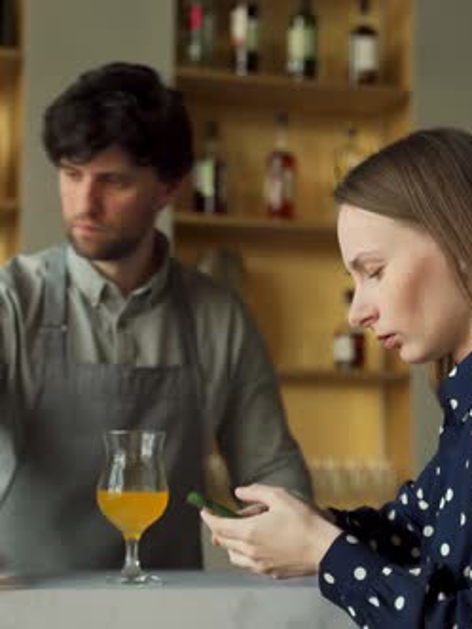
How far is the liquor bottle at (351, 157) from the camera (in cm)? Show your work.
Endpoints: (358, 129), (337, 182)
Real size ≈ 16.3 cm
Size in the image = sqrt((358 - 337)^2 + (182 - 129)^2) = 57 px
Focal length ≈ 1320 px
Distance = focal length * real size / size in the image = 1320 * 16.3 / 57 = 377.5 cm
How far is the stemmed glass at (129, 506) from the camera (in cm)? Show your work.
Endpoints: (131, 429), (131, 584)
Real size ≈ 17.9 cm
Size in the image = 584 - 429 = 155 px
Distance = focal length * real size / size in the image = 1320 * 17.9 / 155 = 152.4 cm
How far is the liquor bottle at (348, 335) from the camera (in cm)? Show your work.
Endpoints: (349, 287), (349, 369)
Real size ≈ 22.5 cm
Size in the image = 369 - 287 = 82 px
Distance = focal length * real size / size in the image = 1320 * 22.5 / 82 = 362.2 cm
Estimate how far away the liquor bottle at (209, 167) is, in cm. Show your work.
Endpoints: (209, 121), (209, 213)
Real size ≈ 25.1 cm
Size in the image = 213 - 121 = 92 px
Distance = focal length * real size / size in the image = 1320 * 25.1 / 92 = 360.1 cm
